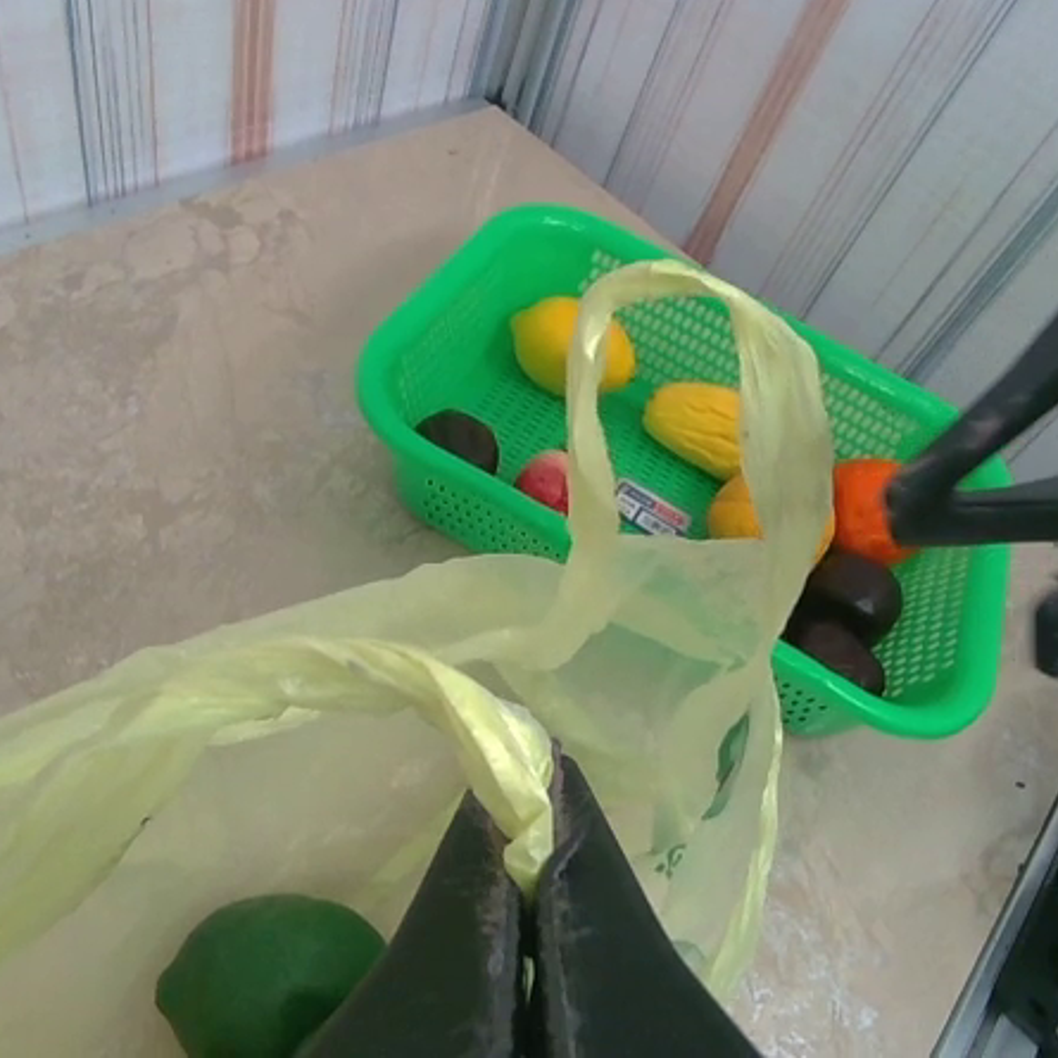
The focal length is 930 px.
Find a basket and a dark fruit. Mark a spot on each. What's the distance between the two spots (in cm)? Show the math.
Basket: pixel (438, 355), depth ≈ 57.9 cm
Dark fruit: pixel (455, 429), depth ≈ 54.1 cm
Offset across the image ≈ 5.0 cm
Depth offset = 57.9 - 54.1 = 3.8 cm
Distance = √(offset across the image² + depth offset²) = √(5.0² + 3.8²) = 6.3 cm
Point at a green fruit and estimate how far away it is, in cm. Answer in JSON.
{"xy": [253, 980], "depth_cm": 33.9}
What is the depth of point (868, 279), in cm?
78.2
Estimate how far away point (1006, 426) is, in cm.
18.5
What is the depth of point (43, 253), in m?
0.615
